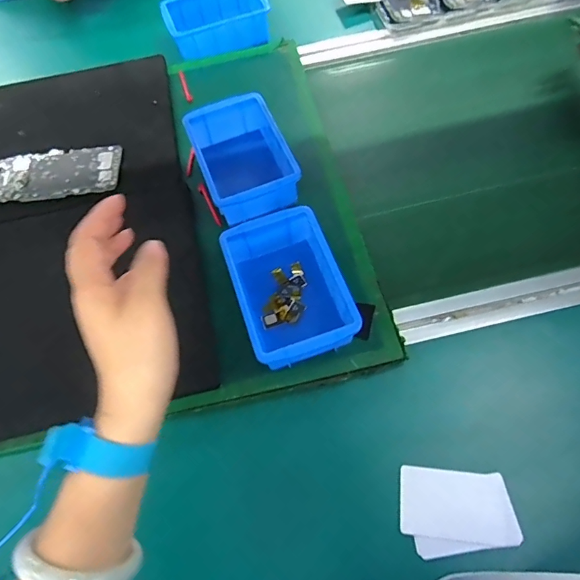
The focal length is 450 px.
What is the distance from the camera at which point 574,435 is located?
41.8cm

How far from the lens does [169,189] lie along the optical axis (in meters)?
0.551

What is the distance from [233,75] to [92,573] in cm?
61.5

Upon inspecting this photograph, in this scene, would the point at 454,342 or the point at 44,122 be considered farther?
the point at 44,122

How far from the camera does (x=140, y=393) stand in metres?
0.280

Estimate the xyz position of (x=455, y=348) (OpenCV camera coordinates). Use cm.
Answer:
(16.3, 5.8, 44.5)

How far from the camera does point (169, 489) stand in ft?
1.291

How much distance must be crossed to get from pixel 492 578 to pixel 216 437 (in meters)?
0.241

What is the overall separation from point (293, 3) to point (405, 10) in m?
0.310

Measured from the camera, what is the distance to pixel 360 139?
3.279 feet

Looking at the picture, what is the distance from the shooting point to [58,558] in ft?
0.845

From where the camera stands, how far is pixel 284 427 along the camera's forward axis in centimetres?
42.2

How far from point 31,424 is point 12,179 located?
298 mm

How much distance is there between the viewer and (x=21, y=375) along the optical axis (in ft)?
1.675

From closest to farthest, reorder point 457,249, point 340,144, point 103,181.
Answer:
1. point 457,249
2. point 103,181
3. point 340,144

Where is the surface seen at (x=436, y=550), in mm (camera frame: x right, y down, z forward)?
(120, 214, 370)

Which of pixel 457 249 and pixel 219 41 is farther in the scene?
pixel 219 41

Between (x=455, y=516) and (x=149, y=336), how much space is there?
0.296 metres

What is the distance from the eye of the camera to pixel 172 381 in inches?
11.48

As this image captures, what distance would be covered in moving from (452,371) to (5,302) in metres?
0.504

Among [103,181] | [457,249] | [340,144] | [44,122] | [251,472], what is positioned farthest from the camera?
[340,144]

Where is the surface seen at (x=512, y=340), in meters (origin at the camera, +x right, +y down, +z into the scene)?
(0.220, 0.050, 0.448)

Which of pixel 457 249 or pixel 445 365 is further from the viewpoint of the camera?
pixel 457 249
